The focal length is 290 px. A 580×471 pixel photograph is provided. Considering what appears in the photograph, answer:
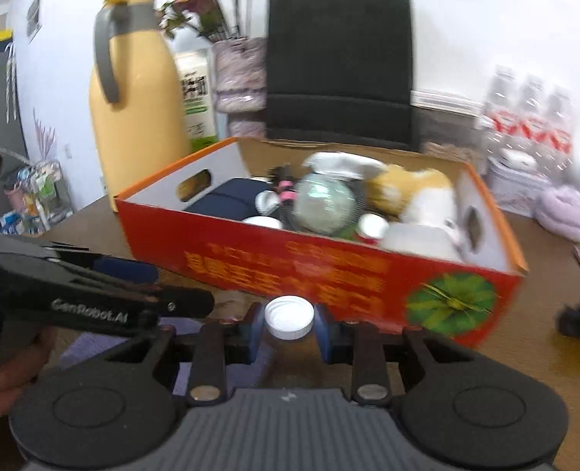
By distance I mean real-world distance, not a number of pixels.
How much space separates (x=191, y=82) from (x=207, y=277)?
1.352 ft

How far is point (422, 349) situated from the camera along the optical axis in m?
0.07

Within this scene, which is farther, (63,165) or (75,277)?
(63,165)

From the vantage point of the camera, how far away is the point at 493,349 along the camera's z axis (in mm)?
155

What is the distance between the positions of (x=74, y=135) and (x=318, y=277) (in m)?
1.47

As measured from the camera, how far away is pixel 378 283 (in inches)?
6.32

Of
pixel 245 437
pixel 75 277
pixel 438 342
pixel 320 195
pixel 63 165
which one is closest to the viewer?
pixel 245 437

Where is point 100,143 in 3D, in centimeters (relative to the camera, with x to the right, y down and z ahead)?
(-24.7, -12.1, 30.0)

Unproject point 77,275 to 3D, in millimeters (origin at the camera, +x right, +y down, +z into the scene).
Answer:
(-97, 18, 104)

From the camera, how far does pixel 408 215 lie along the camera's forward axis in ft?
0.84

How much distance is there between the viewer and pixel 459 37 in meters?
0.34

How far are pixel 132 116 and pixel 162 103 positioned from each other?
0.138 feet

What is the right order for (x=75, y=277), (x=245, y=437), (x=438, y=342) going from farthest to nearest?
(x=75, y=277) → (x=438, y=342) → (x=245, y=437)

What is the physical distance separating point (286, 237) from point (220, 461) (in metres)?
0.14

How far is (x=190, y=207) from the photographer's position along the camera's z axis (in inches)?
12.09

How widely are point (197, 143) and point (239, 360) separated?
51.3 centimetres

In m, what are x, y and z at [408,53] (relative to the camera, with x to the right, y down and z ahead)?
(0.166, -0.258, 0.316)

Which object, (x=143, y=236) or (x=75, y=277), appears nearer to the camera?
(x=75, y=277)

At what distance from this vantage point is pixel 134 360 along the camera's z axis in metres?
0.07

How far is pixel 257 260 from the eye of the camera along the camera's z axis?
0.620ft

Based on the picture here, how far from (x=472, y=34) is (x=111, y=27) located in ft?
1.78

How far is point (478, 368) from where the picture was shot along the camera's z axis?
0.181 ft
